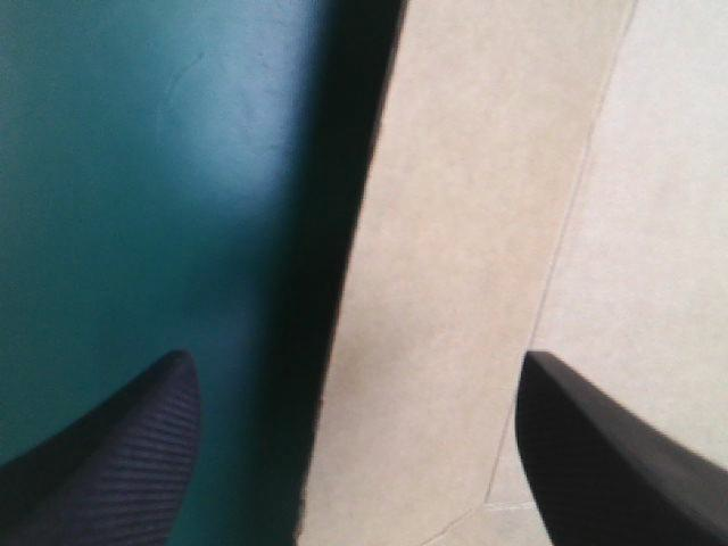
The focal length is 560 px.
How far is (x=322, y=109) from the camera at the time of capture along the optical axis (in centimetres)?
16.6

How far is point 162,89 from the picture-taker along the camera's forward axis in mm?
152

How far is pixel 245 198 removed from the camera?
0.544 ft

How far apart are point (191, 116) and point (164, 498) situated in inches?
3.89

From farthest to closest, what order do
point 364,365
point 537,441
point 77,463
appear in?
point 364,365
point 537,441
point 77,463

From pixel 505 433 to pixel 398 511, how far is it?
5.6cm

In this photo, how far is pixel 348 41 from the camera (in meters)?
0.16

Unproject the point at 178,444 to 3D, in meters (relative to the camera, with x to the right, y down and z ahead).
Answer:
(-0.034, 0.037, 0.105)

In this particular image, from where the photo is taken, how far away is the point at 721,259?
0.23 meters

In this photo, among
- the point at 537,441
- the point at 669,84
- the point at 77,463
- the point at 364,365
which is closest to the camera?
the point at 77,463

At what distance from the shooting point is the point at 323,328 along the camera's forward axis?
0.592 ft

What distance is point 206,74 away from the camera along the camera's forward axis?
15.5cm

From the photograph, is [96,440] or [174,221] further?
[174,221]

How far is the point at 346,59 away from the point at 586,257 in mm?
115

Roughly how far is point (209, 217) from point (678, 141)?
172 millimetres

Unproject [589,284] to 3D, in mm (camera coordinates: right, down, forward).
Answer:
(87, 15, 214)

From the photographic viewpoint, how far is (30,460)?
0.250 ft

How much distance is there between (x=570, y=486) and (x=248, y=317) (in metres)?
0.11

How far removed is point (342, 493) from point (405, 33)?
12.0 centimetres

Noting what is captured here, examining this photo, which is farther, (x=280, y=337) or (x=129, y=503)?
(x=280, y=337)

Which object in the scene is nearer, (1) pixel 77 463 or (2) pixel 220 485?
(1) pixel 77 463

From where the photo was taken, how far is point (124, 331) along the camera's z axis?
0.16m

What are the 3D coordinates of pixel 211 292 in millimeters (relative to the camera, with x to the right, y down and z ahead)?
(-44, 14, 167)
